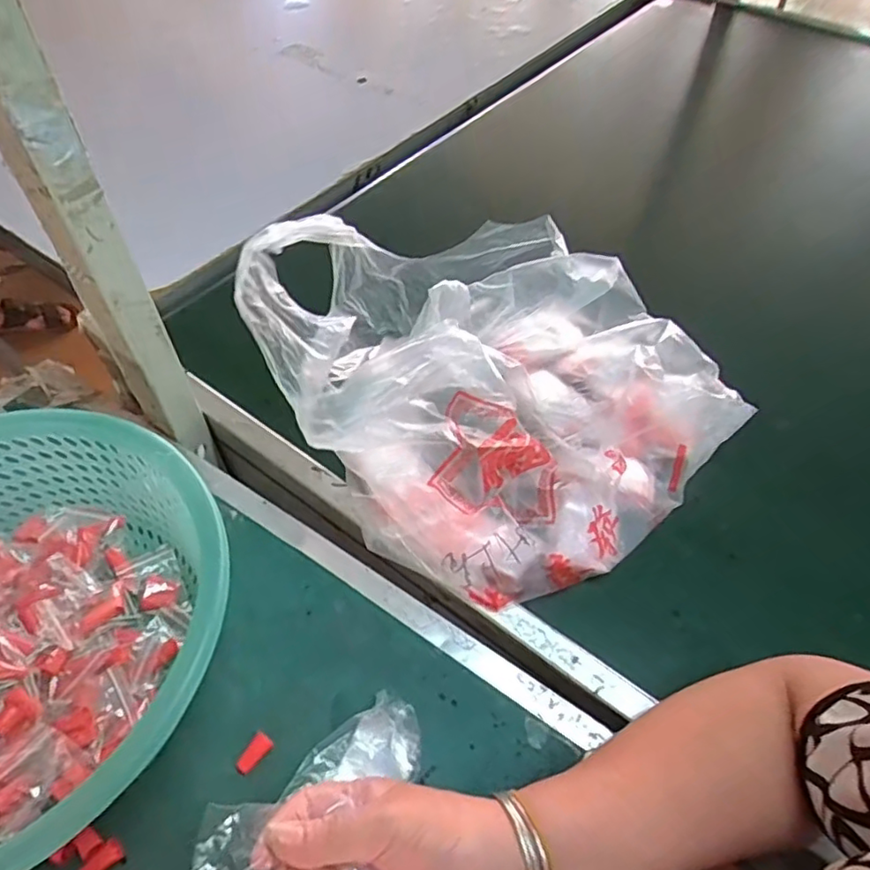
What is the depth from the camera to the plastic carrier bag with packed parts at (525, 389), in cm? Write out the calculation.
Edge pixels: (275, 223), (605, 574)
True size across the view ≈ 39.0 cm
Size in pixels = √((605 − 275)² + (574 − 223)²) = 482 px
Focal length ≈ 600 px
Distance from the camera = focal length × true size ÷ size in pixels = 600 × 39.0 ÷ 482 = 48.5 cm
